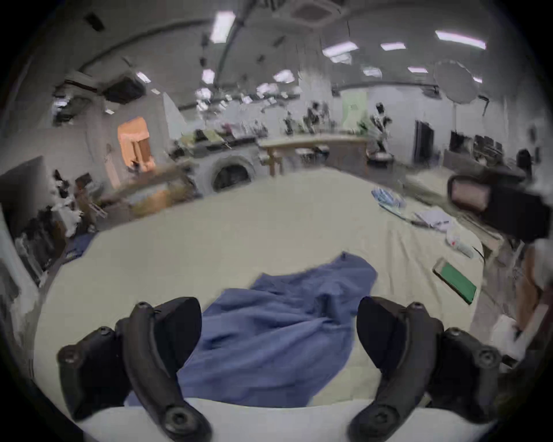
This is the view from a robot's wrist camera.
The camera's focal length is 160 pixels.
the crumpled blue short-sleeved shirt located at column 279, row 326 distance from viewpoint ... 26.4cm
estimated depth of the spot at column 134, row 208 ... 134.9cm
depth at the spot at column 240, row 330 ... 25.5cm
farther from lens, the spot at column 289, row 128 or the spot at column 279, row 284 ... the spot at column 289, row 128
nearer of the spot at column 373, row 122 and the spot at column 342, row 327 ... the spot at column 342, row 327
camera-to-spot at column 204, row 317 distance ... 27.4cm
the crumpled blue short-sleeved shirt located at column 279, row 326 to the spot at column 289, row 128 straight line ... 698.1cm
